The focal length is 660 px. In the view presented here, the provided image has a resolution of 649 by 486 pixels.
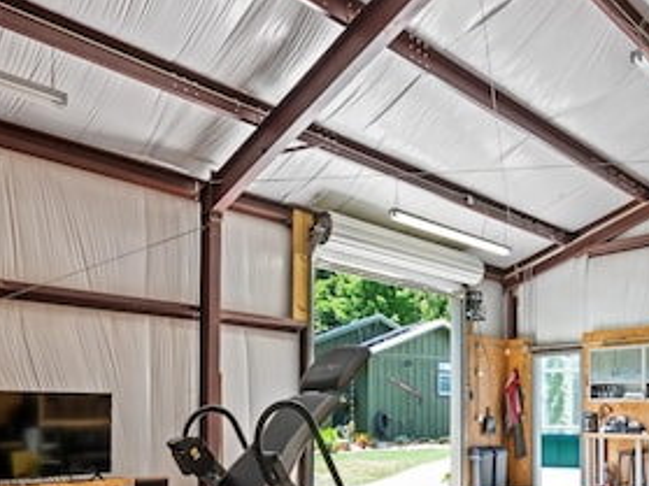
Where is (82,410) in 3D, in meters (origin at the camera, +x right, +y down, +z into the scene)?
(-2.11, 1.53, 6.06)

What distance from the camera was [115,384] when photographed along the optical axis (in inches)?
259

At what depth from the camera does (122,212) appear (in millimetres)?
6959

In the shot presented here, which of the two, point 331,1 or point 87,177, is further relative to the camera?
point 87,177

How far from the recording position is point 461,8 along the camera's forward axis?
17.4ft

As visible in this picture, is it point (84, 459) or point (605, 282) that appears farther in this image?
point (605, 282)

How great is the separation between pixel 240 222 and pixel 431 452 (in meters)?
8.88

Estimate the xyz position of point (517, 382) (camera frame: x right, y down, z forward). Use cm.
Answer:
(304, 218, 975)

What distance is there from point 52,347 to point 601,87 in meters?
5.66

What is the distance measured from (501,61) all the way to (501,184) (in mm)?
2497

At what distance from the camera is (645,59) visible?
18.1 ft

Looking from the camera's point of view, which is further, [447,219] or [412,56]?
[447,219]

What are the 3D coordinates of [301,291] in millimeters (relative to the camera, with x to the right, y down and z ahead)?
(-230, 618, 7931)

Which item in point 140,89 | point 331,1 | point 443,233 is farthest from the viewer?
point 443,233

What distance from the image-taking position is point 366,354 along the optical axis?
8.76ft

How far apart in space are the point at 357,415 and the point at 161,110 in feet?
34.5

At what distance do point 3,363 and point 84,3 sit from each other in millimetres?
3044

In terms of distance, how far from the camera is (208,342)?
7116 mm

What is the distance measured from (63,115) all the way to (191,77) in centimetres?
122

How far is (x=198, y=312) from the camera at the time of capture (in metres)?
7.24

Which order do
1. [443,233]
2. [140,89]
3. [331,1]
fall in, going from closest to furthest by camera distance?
[331,1]
[140,89]
[443,233]

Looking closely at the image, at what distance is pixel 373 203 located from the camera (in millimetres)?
8281

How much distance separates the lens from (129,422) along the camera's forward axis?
659 centimetres
